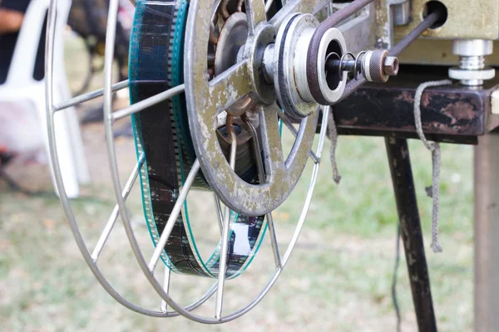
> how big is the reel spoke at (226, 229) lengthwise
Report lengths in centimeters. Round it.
14
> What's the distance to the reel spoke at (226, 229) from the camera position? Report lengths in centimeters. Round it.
73
